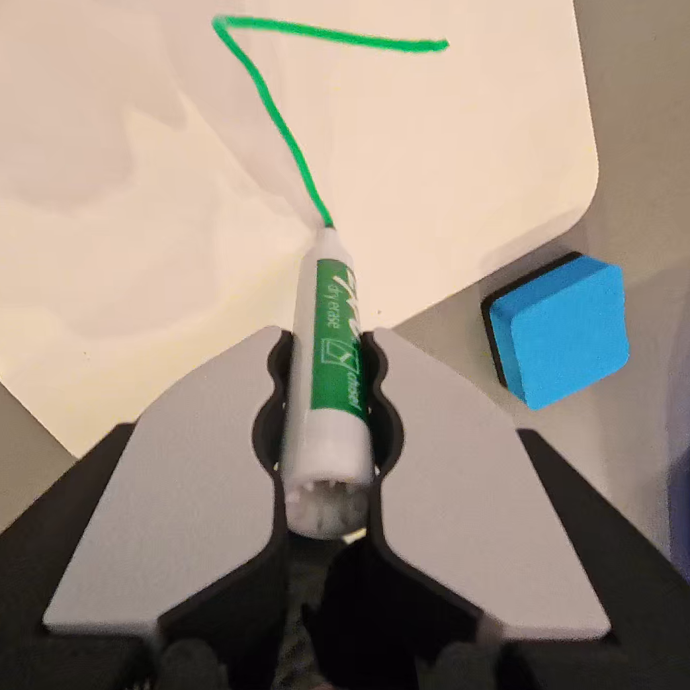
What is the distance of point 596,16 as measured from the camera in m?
0.189

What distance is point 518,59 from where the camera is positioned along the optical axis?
187 mm

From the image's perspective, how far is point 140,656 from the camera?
0.059 metres

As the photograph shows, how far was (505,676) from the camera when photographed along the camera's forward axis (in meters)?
0.062

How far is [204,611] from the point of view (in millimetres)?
64

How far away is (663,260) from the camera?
24.2 cm

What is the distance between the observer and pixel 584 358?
0.224 m

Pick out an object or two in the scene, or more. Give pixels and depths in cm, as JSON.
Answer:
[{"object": "marker", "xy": [326, 366], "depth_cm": 11.1}, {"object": "whiteboard", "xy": [38, 43], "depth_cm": 14.5}, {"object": "eraser", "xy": [561, 339], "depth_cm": 21.6}]

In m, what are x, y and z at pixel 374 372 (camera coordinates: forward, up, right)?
(0.122, -0.007, 0.007)

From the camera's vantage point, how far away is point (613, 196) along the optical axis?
0.221m
